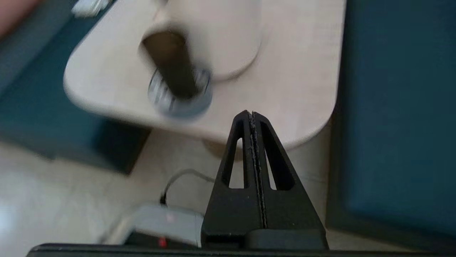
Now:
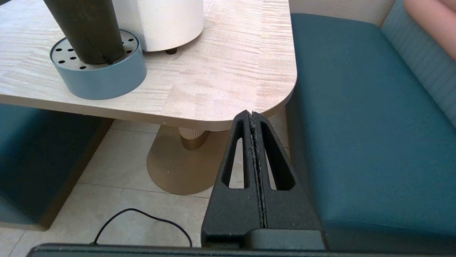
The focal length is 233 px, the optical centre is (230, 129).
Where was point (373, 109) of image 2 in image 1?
[425, 105]
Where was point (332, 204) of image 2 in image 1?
[358, 196]
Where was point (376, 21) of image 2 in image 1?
out of view
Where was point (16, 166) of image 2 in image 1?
[109, 134]
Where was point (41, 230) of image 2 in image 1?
[125, 174]
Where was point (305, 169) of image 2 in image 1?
[340, 159]
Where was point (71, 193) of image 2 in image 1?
[143, 150]
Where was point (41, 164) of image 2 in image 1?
[124, 131]
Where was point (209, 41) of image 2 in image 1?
[262, 60]
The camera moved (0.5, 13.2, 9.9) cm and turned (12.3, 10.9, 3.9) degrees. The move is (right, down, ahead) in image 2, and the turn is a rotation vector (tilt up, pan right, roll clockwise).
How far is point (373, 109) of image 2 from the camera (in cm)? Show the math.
In image 1: (425, 105)
Lens distortion: small
With the camera's turn undone = (425, 105) rotated by (-12.3, -10.9, -3.9) degrees = (359, 145)
Parallax in y = 145 - 109 = 36 px
Pixels from centre = 145 - 129 = 16 px
Depth = (focal length · move down - pixels from centre · move ahead) / parallax = (233 · 13.2 - 16 · 9.9) / 36 = (3075.6 - 158.4) / 36 = 2917.2 / 36 = 81.0 cm
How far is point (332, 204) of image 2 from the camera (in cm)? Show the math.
In image 1: (358, 196)
Lens distortion: small
With the camera's turn undone = (358, 196) rotated by (-12.3, -10.9, -3.9) degrees = (319, 238)
Parallax in y = 238 - 204 = 34 px
Pixels from centre = 238 - 129 = 109 px
Depth = (focal length · move down - pixels from centre · move ahead) / parallax = (233 · 13.2 - 109 · 9.9) / 34 = (3075.6 - 1079.1) / 34 = 1996.5 / 34 = 58.7 cm
